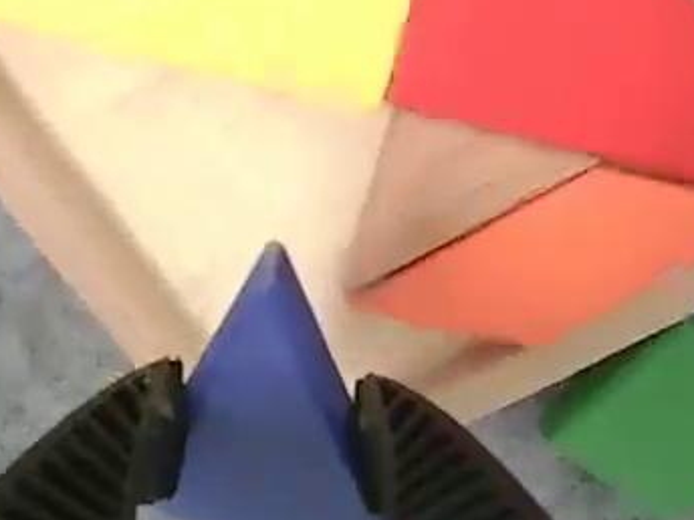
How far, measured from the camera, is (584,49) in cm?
15.0

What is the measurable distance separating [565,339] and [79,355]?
0.305ft

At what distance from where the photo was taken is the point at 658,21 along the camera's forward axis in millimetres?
150

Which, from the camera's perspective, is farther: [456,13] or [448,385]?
[448,385]

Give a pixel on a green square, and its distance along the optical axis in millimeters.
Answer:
[670, 420], 187 millimeters

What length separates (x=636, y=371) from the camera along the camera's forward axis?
18.1 cm

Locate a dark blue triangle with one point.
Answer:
(265, 452)

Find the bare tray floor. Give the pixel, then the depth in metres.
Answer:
(196, 198), 0.163 metres

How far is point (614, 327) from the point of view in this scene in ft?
0.576

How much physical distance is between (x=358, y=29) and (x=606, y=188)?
0.053 metres

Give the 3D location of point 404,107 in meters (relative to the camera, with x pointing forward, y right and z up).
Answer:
(0.151, 0.009, 0.025)

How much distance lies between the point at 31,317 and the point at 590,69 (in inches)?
4.32

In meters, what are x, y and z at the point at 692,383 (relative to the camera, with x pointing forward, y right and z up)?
(0.184, 0.067, -0.024)

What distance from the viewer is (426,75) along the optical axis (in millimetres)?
149

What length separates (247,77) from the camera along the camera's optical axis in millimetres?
145

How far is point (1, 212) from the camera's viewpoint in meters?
0.161

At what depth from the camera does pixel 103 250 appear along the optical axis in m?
0.162

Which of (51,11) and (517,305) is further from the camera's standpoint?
(517,305)

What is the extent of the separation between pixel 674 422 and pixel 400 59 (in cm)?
9.4
